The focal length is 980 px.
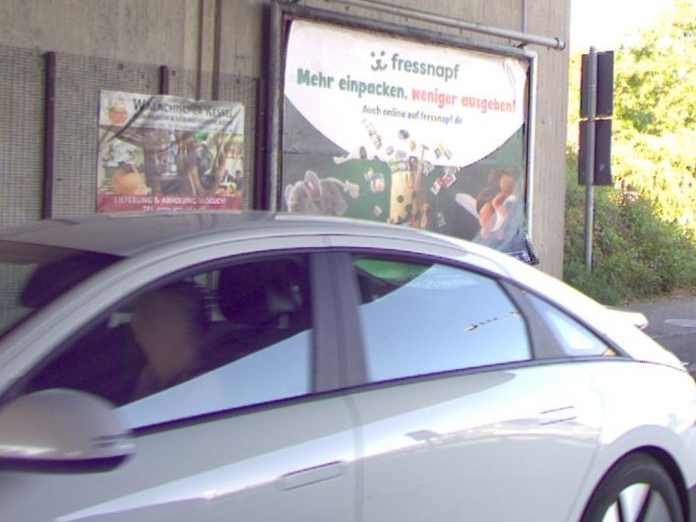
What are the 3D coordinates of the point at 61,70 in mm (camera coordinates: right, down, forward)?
(-2387, -1531, 8115)

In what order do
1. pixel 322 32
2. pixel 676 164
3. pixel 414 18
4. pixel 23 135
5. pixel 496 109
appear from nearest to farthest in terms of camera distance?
pixel 23 135 → pixel 322 32 → pixel 414 18 → pixel 496 109 → pixel 676 164

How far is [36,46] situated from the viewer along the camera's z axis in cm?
798

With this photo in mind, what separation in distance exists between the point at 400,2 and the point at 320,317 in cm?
666

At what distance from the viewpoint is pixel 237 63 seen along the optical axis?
9.21 metres

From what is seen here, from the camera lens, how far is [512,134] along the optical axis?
11517mm

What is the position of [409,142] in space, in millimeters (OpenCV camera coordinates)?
(659, -1238, 10508)

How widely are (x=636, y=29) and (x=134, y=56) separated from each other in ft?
205

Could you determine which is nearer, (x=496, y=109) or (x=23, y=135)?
(x=23, y=135)

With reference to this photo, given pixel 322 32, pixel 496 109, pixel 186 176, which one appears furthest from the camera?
pixel 496 109

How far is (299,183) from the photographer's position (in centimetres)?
960

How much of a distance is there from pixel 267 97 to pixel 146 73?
127cm

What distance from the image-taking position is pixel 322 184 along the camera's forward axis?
973 centimetres

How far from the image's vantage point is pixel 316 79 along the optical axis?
31.7 ft

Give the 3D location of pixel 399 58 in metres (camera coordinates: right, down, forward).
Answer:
(0.55, -2.08, 10.32)

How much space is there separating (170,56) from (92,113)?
918mm

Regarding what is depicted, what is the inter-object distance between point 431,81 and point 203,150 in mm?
2959

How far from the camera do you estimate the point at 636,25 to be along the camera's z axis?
63344mm

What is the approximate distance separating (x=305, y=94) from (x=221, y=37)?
3.34ft

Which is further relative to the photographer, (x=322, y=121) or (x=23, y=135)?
(x=322, y=121)

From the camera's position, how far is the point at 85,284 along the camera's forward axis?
7.99ft

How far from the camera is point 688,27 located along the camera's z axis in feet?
213

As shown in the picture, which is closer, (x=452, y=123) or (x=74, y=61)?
(x=74, y=61)
